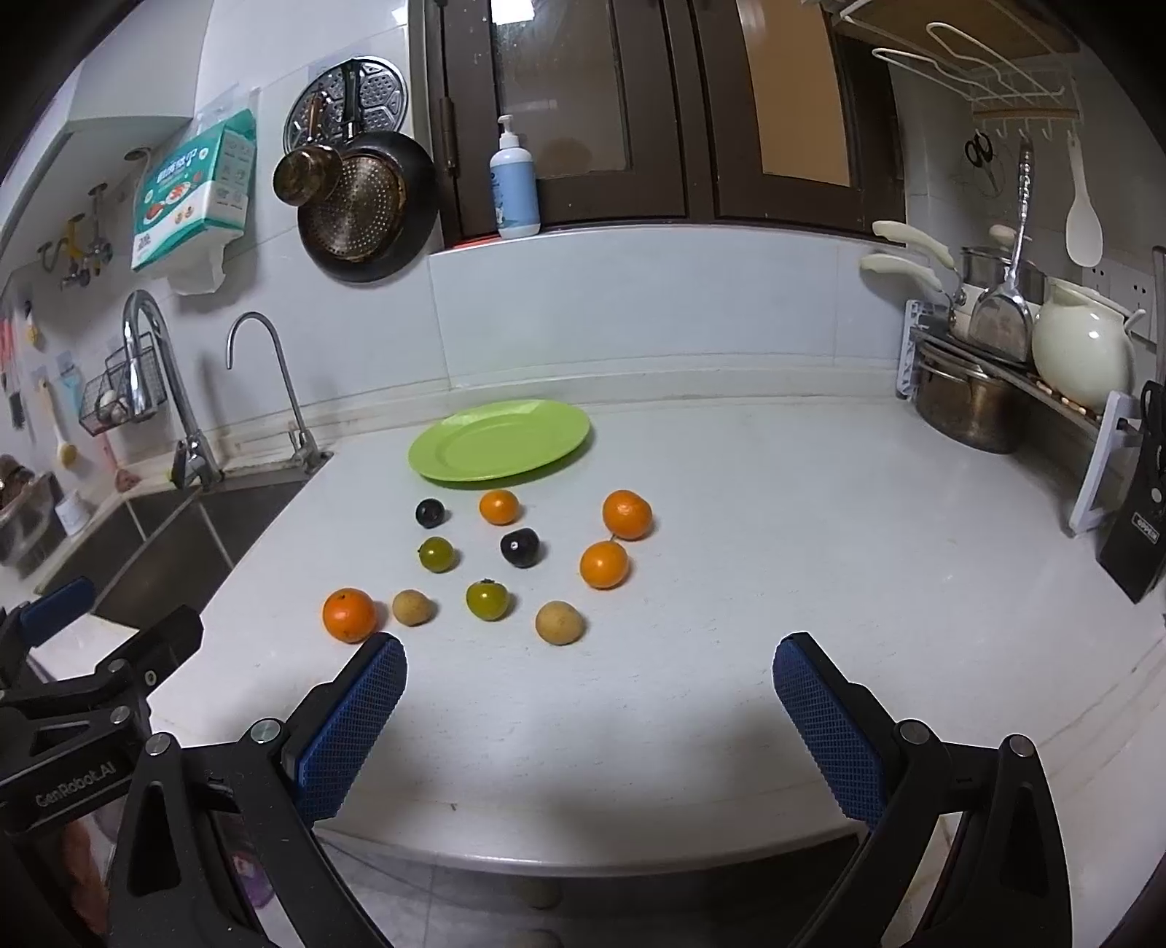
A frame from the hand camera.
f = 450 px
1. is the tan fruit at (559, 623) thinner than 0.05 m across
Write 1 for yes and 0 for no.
1
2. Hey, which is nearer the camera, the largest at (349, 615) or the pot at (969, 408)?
the largest
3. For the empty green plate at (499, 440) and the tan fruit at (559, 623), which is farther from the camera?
the empty green plate
